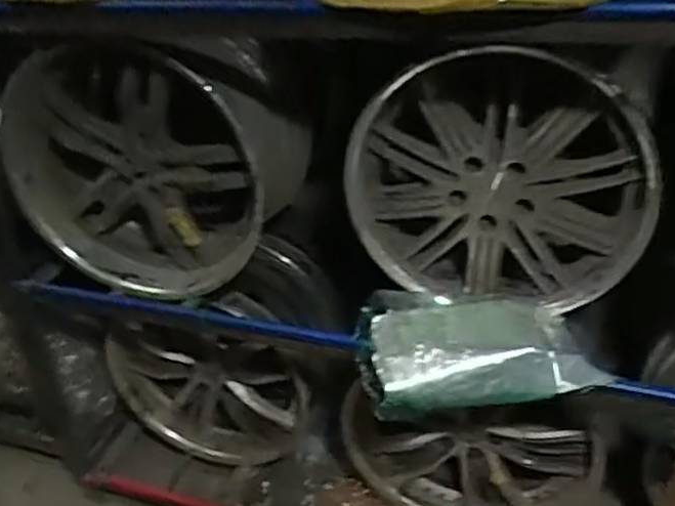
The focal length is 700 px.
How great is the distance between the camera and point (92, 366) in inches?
75.90

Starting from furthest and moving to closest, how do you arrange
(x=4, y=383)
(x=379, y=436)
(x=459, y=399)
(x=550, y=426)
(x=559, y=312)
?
(x=4, y=383), (x=379, y=436), (x=550, y=426), (x=559, y=312), (x=459, y=399)

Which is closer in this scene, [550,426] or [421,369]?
[421,369]

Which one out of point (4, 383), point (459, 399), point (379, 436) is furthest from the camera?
point (4, 383)

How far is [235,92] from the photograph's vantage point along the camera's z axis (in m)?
1.380

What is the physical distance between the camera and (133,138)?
1349mm

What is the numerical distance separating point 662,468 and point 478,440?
36.9cm

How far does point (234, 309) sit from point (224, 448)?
1.584 ft

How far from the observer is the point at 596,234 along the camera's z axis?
1.251 metres

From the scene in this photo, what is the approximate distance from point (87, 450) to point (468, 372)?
134.8 centimetres

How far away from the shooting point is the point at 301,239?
6.071ft

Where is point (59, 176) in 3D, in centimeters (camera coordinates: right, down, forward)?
(-58.1, -16.0, 144.2)

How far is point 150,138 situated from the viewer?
52.59 inches

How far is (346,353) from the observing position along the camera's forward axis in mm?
1231

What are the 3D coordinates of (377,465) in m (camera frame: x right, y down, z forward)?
(0.094, 0.504, 1.673)

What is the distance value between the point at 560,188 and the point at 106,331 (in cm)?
126.2

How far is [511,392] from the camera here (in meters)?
1.132

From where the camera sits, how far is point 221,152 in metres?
1.288

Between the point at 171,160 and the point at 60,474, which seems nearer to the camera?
the point at 171,160

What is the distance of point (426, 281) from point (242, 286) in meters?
0.488

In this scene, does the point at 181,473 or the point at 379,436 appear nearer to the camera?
the point at 379,436

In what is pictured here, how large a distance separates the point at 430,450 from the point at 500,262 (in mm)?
517

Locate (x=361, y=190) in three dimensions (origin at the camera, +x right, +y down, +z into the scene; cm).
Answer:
(4.3, -11.5, 128.4)
